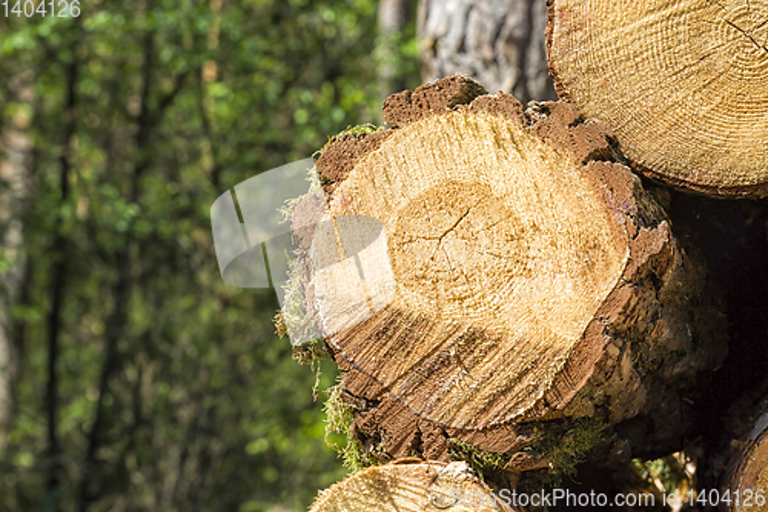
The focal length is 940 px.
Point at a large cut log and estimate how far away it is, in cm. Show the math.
Position in the image: (501, 283)
Edge pixels: (317, 163), (682, 400)
Span in pixels = sqrt((682 - 317)^2 + (400 - 163)^2) = 435 px
True span: about 38.9 cm
Distance = focal length * true span / span in pixels = 940 * 38.9 / 435 = 84.1 cm
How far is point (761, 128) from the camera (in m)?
0.826
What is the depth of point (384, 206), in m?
0.851
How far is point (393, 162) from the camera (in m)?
0.859
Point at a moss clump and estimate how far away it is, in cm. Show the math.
Position in the image: (343, 429)
Edge pixels: (327, 391), (360, 469)
Span in pixels = sqrt((360 - 327)^2 + (469 - 391)^2) = 85 px
True span: about 8.2 cm
Distance = focal length * true span / span in pixels = 940 * 8.2 / 85 = 90.7 cm
